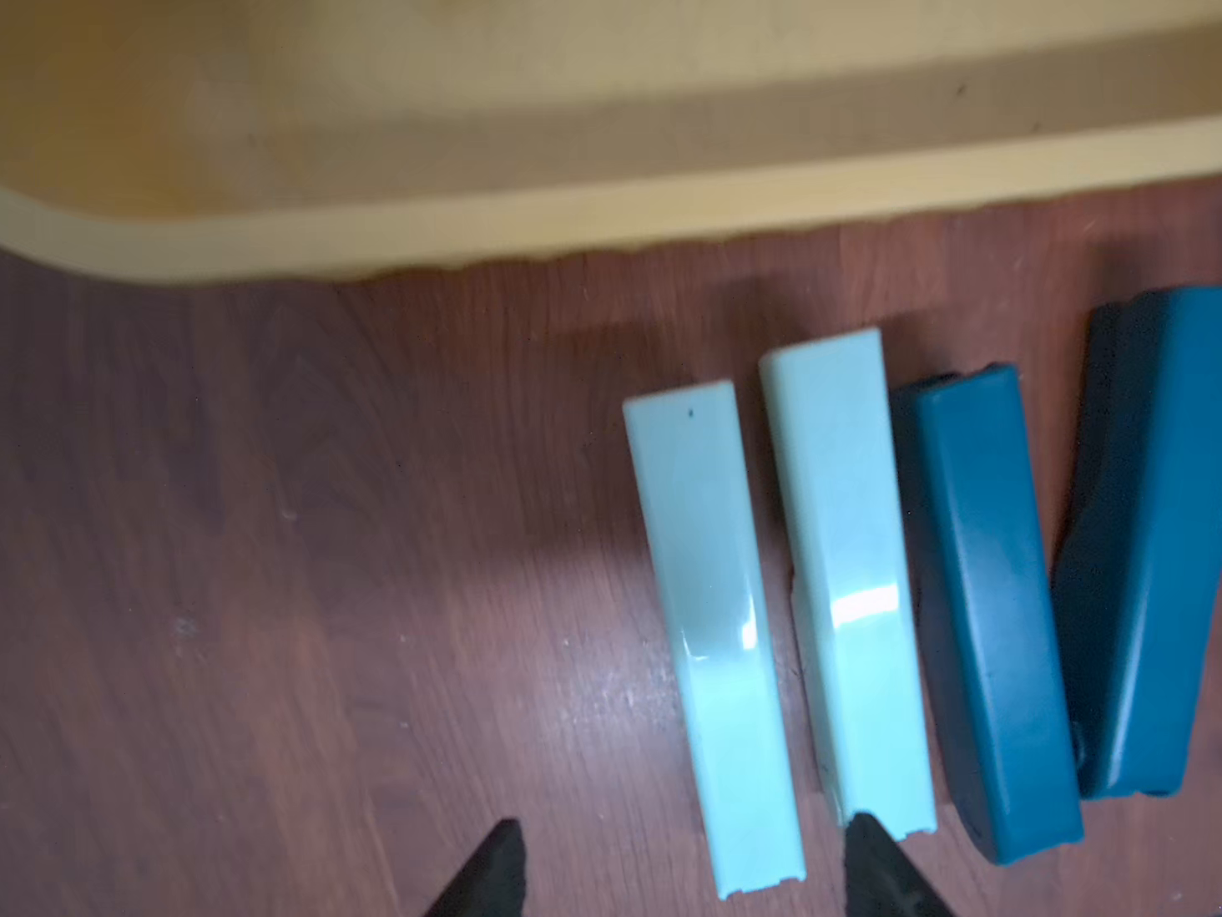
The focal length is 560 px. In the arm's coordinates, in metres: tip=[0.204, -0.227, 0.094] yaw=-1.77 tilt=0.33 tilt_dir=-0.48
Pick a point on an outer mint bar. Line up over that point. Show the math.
Outer mint bar: pixel (712, 633)
Where the gripper would land: (675, 682)
Gap right in the image ≈ 0.010 m
Gap up in the image ≈ 0.012 m
Image right, in the arm's axes = (cos(yaw), sin(yaw)) = (cos(-1.77), sin(-1.77)) = (-0.198, -0.980)
Image up, in the arm's axes = (-sin(yaw), cos(yaw)) = (0.980, -0.198)
Move = gap right * image right + gap up * image up = 0.010 * (-0.198, -0.980) + 0.012 * (0.980, -0.198) = (0.010, -0.012) m
New position = tip + move = (0.204, -0.227) + (0.010, -0.012) = (0.214, -0.239) m
Length of the move = sqrt(0.010^2 + (-0.012)^2) = 0.016 m
Already lined up (within 0.02 m)? 0.016 < 0.02, so yes
